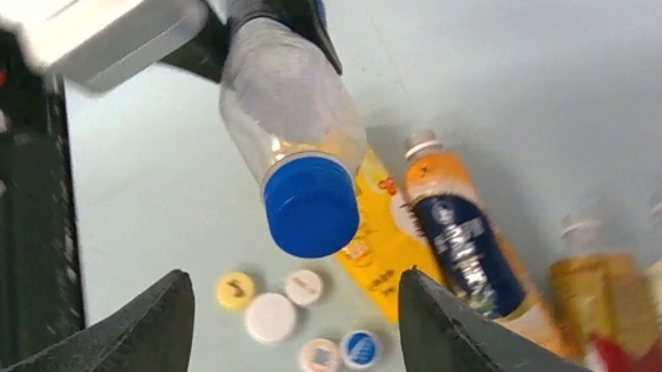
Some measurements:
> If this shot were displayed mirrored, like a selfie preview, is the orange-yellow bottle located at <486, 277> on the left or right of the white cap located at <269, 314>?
left
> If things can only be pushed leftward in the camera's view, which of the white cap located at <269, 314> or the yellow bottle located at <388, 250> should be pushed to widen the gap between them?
the white cap
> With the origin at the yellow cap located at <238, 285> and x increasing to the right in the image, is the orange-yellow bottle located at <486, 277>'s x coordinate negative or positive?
positive
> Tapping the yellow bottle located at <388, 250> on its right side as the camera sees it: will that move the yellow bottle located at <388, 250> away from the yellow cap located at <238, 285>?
no
